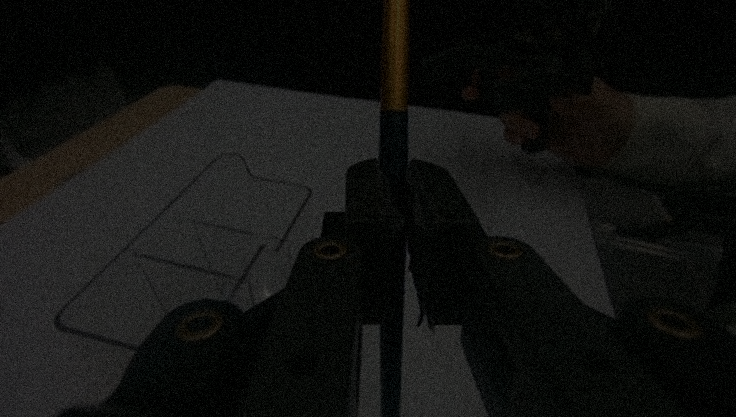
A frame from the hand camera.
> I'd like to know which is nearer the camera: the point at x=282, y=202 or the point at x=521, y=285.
the point at x=521, y=285
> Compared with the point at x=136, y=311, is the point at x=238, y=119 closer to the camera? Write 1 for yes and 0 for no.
0
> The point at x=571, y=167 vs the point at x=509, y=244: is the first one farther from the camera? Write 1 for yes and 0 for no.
1
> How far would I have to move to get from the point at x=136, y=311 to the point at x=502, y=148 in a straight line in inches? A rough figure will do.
about 16 inches
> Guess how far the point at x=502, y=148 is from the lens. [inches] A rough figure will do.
about 18 inches
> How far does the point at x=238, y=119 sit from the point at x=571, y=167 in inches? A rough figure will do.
about 16 inches
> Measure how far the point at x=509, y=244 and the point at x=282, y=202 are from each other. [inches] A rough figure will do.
about 8 inches
